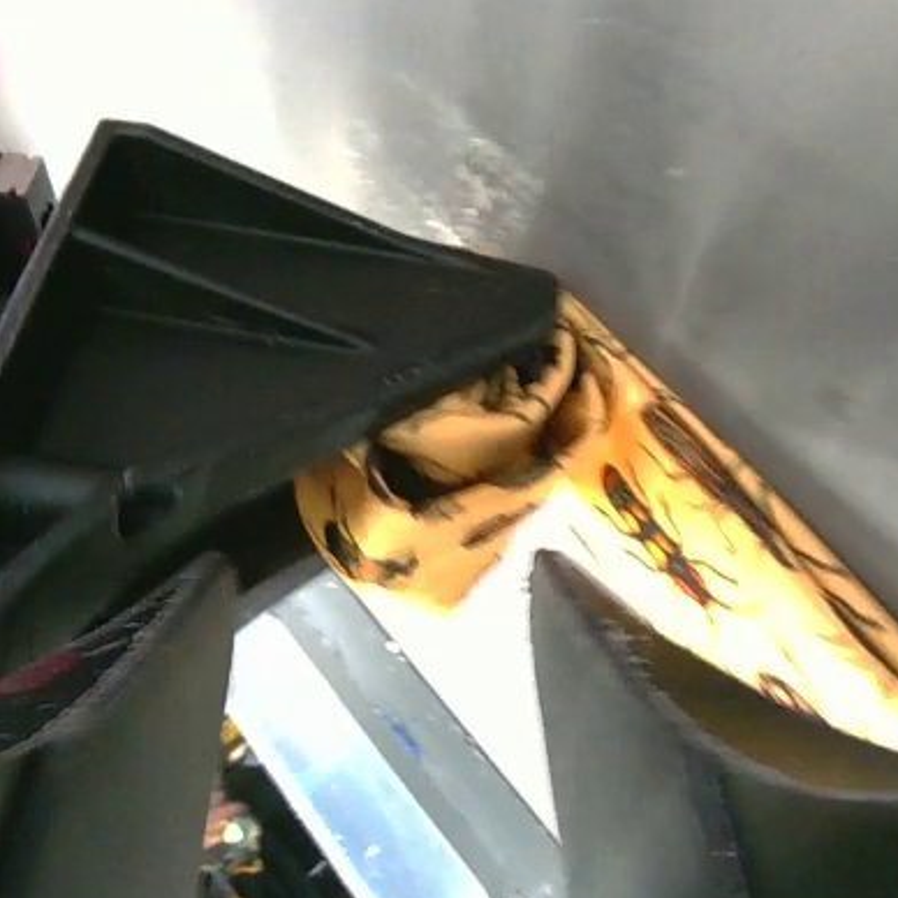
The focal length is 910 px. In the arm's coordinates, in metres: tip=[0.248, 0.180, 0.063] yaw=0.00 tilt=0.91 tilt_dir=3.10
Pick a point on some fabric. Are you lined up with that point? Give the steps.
Fabric: at (417, 508)
Where the gripper would land if lowered straight down: (399, 559)
Gap right in the image ≈ -0.002 m
Gap up in the image ≈ 0.008 m
Image right, in the arm's axes = (cos(yaw), sin(yaw)) = (cos(0.00), sin(0.00)) = (1.000, 0.000)
Image up, in the arm's axes = (-sin(yaw), cos(yaw)) = (0.000, 1.000)
Move = gap right × image right + gap up × image up = -0.002 × (1.000, 0.000) + 0.008 × (0.000, 1.000) = (-0.002, 0.008) m
New position = tip + move = (0.248, 0.180) + (-0.002, 0.008) = (0.246, 0.188) m
Length of the move = √((-0.002)² + 0.008²) = 0.008 m
Lined up (within 0.02 m)? 0.008 < 0.02, so yes
